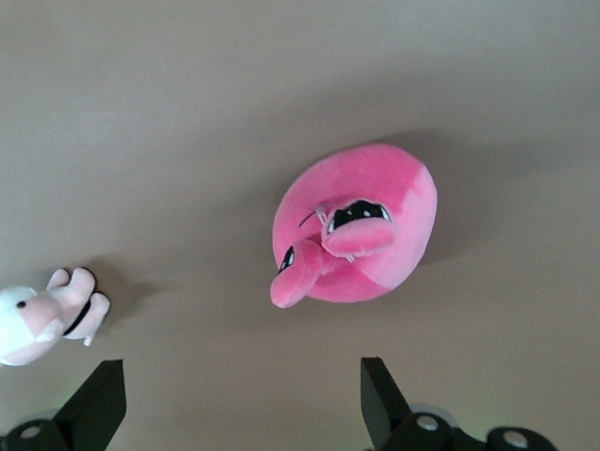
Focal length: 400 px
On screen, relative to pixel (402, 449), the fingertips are higher.
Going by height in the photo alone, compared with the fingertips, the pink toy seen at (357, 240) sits higher.
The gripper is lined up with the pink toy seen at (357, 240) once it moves 7.9 cm right and 2.6 cm up.
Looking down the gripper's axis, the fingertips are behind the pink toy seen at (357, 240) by 14.6 cm.
